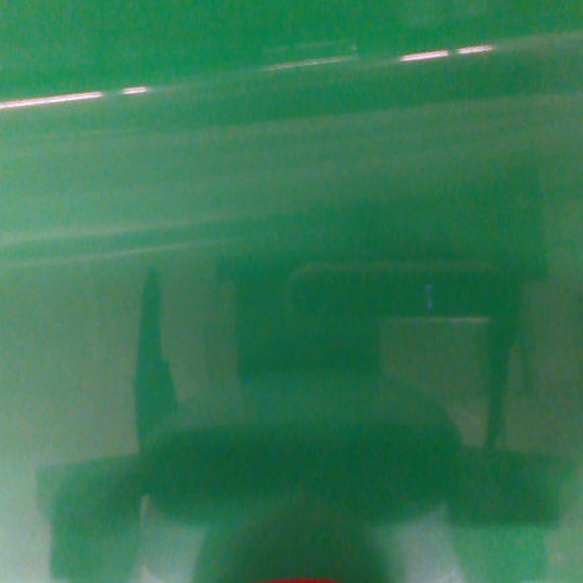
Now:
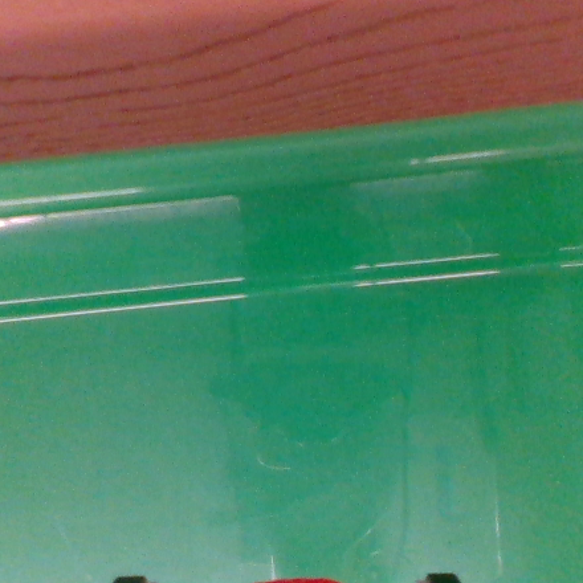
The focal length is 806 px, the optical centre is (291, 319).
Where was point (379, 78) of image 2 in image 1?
out of view
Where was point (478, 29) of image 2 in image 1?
out of view
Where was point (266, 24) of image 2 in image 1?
out of view
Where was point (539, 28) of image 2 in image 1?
out of view
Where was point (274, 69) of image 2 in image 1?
out of view
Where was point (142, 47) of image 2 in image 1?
out of view
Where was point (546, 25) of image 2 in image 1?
out of view
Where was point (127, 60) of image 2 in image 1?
out of view
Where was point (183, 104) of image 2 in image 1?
out of view
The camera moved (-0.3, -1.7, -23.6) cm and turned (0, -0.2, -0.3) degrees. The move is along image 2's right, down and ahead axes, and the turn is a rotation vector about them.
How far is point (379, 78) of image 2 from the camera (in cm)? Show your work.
In image 1: out of view, so can't triangulate
Depth by eye ≈ 34.7 cm
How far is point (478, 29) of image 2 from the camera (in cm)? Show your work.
In image 1: out of view, so can't triangulate
Depth by eye ≈ 34.4 cm
